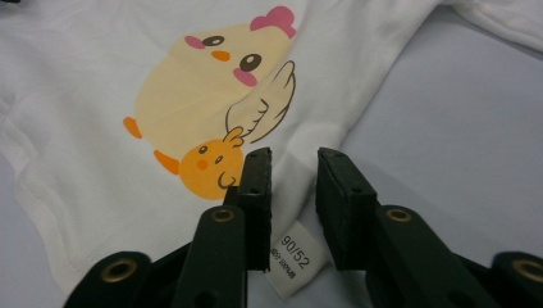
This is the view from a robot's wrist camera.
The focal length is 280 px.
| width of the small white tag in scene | 0.021m |
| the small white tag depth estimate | 0.098m |
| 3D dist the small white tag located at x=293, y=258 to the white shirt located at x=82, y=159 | 0.107m |
